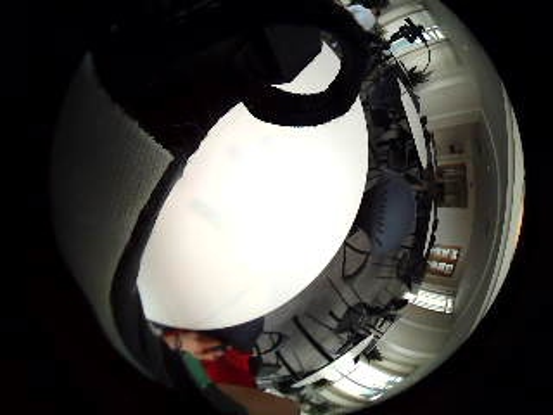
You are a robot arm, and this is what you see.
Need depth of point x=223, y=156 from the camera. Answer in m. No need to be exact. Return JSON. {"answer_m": 0.24}
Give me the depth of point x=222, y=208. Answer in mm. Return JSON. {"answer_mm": 233}
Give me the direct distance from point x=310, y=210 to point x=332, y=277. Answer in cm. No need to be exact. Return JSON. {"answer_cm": 174}
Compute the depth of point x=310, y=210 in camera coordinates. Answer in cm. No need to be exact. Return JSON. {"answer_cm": 30}
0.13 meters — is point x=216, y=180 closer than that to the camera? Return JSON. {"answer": false}
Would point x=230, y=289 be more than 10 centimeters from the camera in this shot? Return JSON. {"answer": true}
